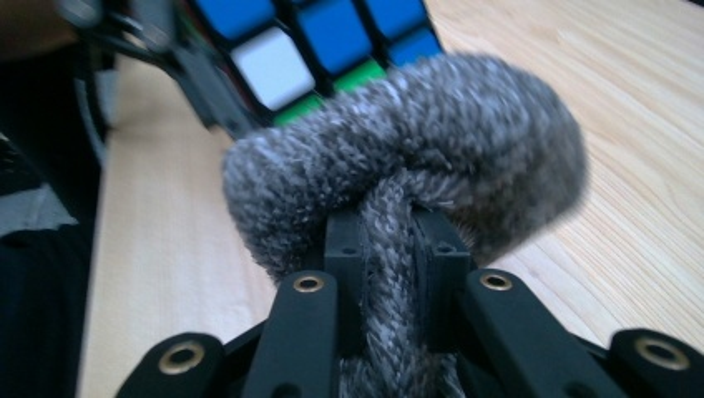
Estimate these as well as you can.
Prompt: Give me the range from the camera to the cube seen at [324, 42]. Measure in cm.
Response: ~13.4 centimeters.

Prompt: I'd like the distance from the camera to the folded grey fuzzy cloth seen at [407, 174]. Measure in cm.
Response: ~8.8 centimeters.

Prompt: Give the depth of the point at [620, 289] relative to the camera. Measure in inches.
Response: ~7.5 inches.

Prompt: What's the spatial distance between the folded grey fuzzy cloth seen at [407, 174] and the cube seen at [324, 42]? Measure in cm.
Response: ~7.4 centimeters.

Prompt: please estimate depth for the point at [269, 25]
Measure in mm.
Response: ~127 millimeters.

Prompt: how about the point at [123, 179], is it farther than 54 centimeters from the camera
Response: Nope.

